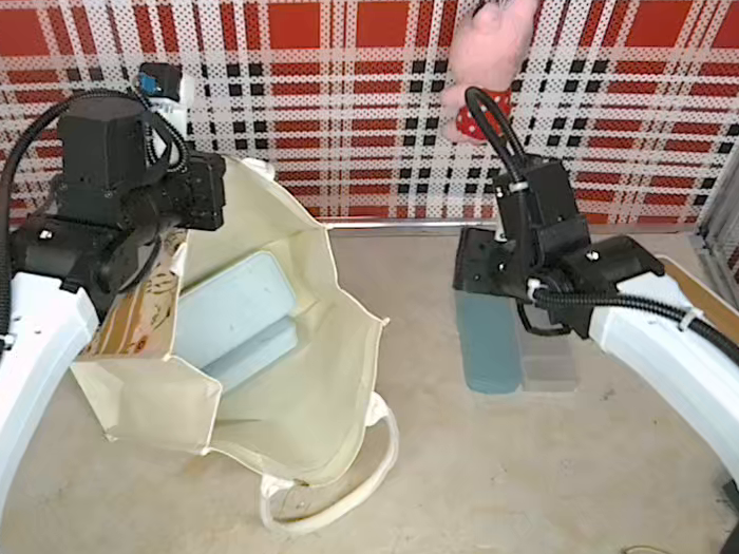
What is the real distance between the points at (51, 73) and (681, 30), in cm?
84.7
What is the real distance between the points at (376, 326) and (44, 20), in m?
0.594
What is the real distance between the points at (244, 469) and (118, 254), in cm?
28.5
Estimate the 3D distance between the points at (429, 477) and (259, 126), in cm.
56.3
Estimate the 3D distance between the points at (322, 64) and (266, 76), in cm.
8.0
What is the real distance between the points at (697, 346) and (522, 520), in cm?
44.4
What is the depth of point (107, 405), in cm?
96.5
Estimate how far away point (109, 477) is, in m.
0.967
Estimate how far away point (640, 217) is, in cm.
126.9
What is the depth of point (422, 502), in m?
0.943
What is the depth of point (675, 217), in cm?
125.7
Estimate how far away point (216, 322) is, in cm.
97.7
